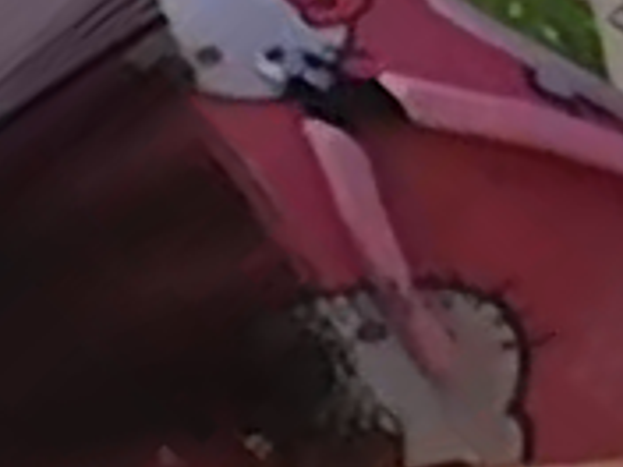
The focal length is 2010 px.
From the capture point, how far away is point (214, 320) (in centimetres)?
60.7

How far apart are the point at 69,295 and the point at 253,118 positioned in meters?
0.078

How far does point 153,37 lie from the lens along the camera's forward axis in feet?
2.071

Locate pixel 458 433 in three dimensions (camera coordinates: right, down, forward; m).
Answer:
(0.040, 0.055, 0.554)

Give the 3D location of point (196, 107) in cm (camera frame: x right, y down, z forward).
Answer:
(-3.5, -3.8, 61.4)

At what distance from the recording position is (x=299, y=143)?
0.604 m

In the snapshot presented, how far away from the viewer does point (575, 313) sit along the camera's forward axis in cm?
58.1

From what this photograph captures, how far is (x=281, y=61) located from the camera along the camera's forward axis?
630mm

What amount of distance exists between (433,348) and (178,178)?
0.329ft

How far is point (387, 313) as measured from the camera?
569 millimetres

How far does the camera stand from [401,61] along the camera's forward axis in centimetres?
63.5

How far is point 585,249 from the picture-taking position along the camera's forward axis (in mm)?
592

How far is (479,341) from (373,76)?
105 mm

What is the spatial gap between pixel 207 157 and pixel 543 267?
0.352 ft

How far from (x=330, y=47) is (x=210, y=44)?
0.125 feet

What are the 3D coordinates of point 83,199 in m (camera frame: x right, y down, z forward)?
(-0.069, -0.010, 0.610)

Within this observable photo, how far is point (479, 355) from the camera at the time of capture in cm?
56.9
